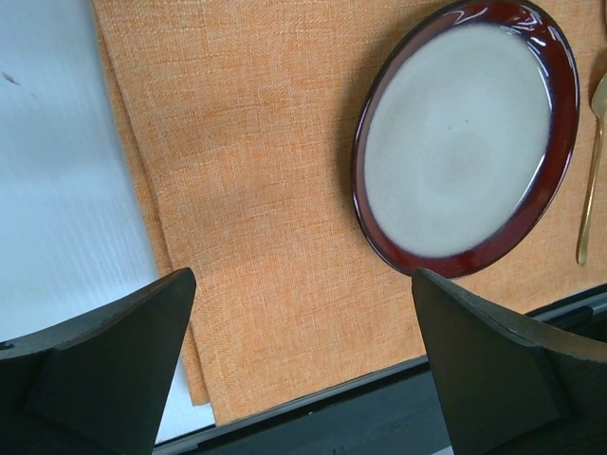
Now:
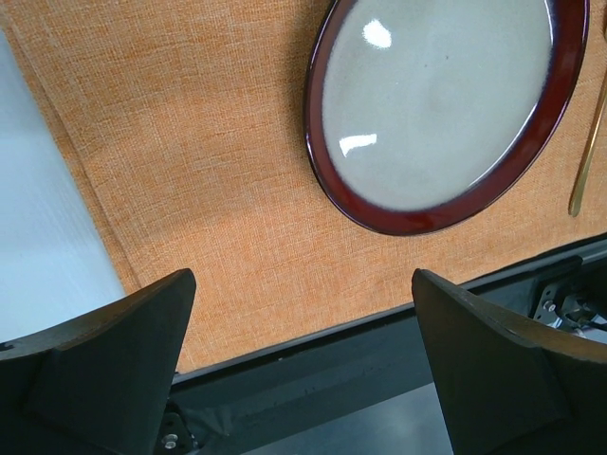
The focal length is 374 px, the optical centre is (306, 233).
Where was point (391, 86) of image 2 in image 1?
[421, 145]
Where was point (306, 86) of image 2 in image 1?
[354, 142]
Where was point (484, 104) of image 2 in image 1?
[498, 161]
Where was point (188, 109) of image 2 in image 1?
[249, 161]
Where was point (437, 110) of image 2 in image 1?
[460, 165]
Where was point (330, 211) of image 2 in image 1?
[365, 258]
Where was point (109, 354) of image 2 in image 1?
on the gripper
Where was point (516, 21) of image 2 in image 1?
[520, 93]
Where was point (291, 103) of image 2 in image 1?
[336, 158]
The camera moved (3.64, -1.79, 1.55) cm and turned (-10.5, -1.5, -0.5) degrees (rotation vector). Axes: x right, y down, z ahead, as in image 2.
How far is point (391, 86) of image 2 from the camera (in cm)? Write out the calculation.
In image 1: (421, 145)
Lens distortion: small
Corrected for the turn = (421, 145) rotated by (10.5, 1.5, 0.5) degrees = (441, 69)
Parallax in x = 441 − 391 = 50 px
Pixels from centre = 441 − 306 = 135 px
Depth = (focal length × move right − pixels from centre × move ahead) ÷ parallax = (374 × 3.64 − 135 × 1.55) ÷ 50 = (1361.36 − 209.25) ÷ 50 = 1152.11 ÷ 50 = 23.0 cm
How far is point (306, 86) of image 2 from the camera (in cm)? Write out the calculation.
In image 1: (354, 142)
Lens distortion: small
Corrected for the turn = (354, 142) rotated by (10.5, 1.5, 0.5) degrees = (369, 65)
Parallax in x = 369 − 306 = 63 px
Pixels from centre = 369 − 306 = 63 px
Depth = (focal length × move right − pixels from centre × move ahead) ÷ parallax = (374 × 3.64 − 63 × 1.55) ÷ 63 = (1361.36 − 97.65) ÷ 63 = 1263.71 ÷ 63 = 20.1 cm
